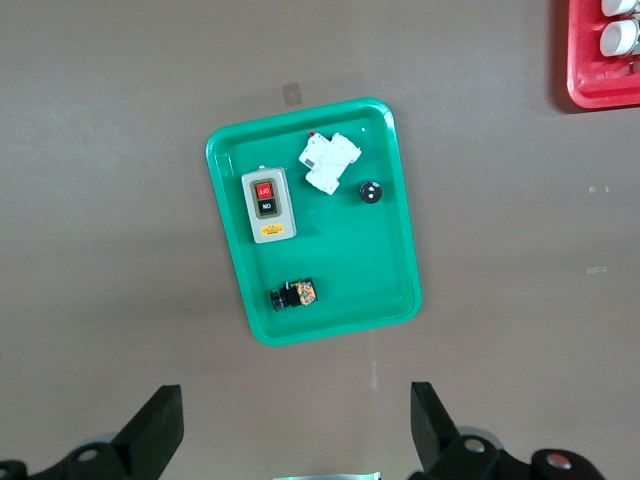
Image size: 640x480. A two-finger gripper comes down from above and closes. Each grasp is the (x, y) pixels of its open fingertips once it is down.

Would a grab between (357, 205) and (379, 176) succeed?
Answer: Yes

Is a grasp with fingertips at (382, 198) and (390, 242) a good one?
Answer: No

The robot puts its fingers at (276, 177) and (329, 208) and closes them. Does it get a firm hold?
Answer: No

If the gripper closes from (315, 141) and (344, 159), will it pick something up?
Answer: No

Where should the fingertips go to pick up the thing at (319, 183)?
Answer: [[307, 184], [342, 131]]

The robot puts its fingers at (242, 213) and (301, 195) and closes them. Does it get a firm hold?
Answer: Yes

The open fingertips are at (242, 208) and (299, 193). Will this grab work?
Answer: Yes

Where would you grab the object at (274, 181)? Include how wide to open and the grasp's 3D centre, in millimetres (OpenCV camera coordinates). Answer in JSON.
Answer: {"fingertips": [[244, 208], [298, 198]], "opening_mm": 79, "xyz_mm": [-74, -59, 554]}

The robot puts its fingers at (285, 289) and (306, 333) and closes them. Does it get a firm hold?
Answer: No

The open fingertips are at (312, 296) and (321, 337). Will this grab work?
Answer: No

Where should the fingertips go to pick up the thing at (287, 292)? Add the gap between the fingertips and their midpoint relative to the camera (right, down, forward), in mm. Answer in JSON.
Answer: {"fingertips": [[287, 273], [299, 307]], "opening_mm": 57, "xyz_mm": [-46, 72, 598]}

